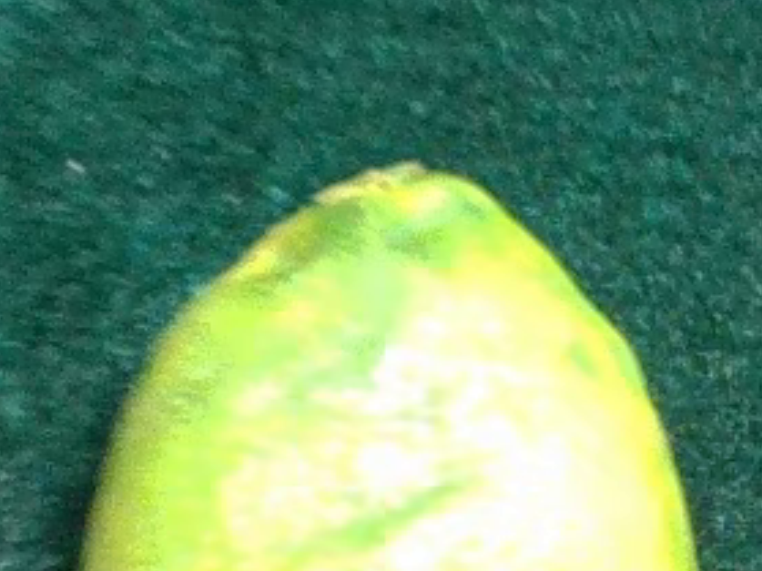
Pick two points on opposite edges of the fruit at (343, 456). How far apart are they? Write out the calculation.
Physical size: about 5.1 cm
Endpoints: (107, 456), (667, 456)
Apparent size = 667 - 107 = 560 px
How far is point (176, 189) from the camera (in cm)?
19.8
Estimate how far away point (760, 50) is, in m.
0.209
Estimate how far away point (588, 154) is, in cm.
20.5
